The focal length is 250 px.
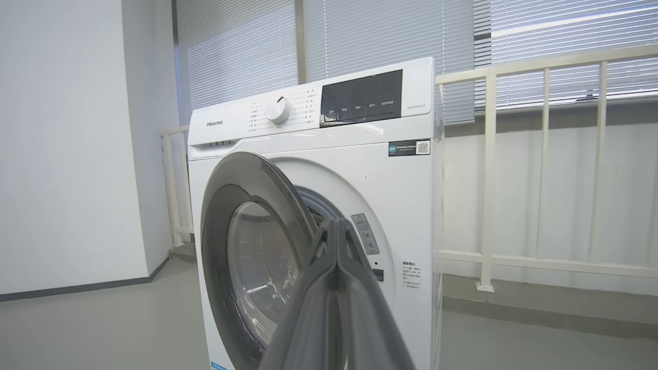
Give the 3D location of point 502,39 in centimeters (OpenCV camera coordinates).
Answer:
(70.1, -58.7, 98.6)

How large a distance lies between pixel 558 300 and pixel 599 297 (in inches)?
6.61

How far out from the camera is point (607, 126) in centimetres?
87.5

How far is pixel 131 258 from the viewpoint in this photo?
152.0 centimetres

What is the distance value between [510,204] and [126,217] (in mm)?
2026

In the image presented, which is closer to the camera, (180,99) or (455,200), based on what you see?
(455,200)

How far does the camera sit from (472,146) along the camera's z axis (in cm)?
108.0

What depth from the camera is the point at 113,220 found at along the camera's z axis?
58.89 inches

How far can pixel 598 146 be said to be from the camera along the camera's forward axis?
2.887 ft

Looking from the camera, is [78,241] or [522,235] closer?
[522,235]

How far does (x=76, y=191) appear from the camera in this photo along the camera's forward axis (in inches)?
56.50

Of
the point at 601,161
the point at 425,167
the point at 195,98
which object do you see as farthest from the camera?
the point at 195,98

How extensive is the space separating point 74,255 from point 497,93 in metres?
2.365

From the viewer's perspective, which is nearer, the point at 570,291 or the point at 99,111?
the point at 570,291

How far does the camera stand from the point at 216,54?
1.577 m

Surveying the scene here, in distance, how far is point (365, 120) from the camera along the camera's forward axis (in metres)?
0.432

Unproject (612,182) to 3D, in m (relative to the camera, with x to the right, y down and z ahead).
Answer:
(1.055, -0.010, 0.886)

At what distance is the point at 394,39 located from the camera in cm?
112.3

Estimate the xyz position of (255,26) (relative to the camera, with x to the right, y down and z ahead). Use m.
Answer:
(-0.423, -0.914, 1.431)

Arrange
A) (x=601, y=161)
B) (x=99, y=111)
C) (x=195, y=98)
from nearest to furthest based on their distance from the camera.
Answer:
(x=601, y=161) < (x=99, y=111) < (x=195, y=98)

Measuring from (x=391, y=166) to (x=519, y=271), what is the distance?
107.6cm

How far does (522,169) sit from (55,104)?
7.486 ft

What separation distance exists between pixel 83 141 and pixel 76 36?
0.559 metres
